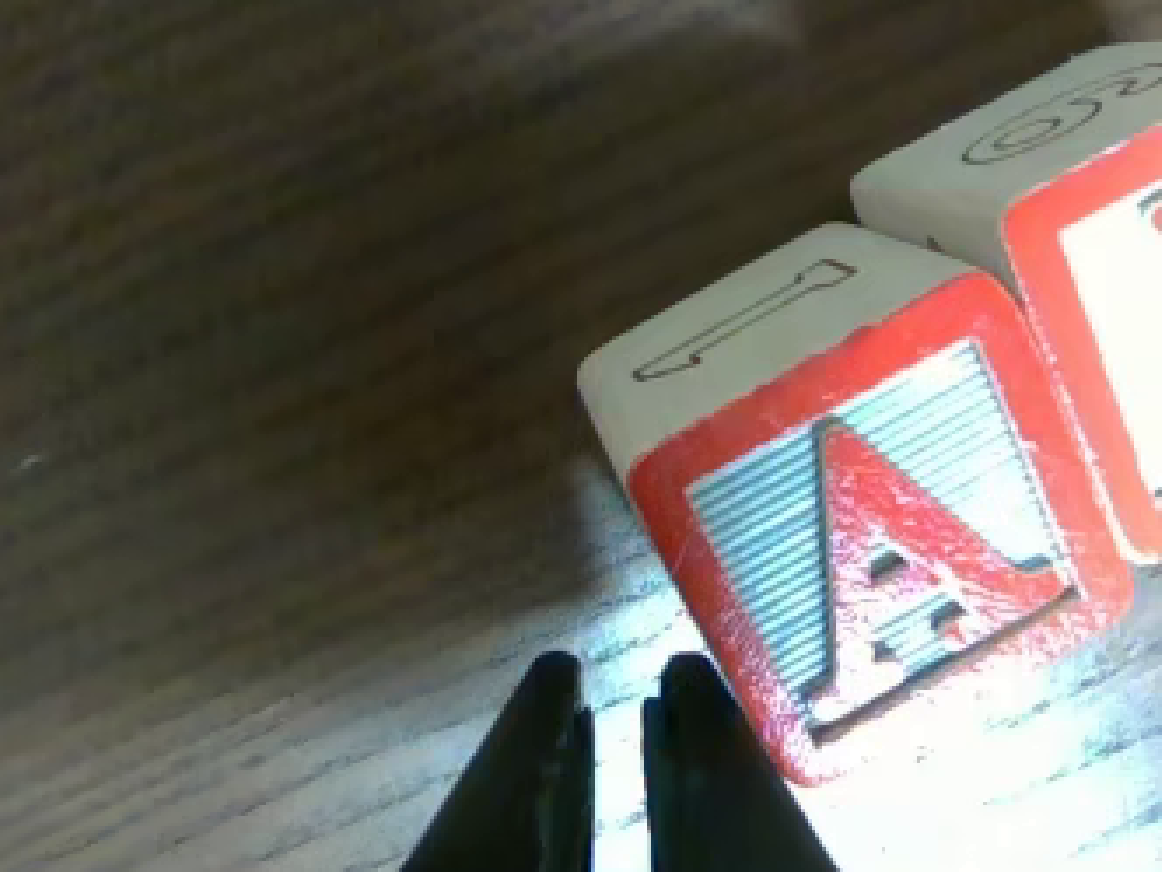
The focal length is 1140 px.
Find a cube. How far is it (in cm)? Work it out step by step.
Location: (831, 421)
Opposite edges: (679, 584), (1051, 388)
Size in the image = sqrt((1051 - 679)**2 + (584 - 388)**2) = 420 px
Real size ~ 2.9 cm
Distance = focal length * real size / size in the image = 1140 * 2.9 / 420 = 7.9 cm
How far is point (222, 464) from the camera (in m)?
0.102
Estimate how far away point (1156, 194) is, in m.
0.077
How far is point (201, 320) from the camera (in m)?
0.099
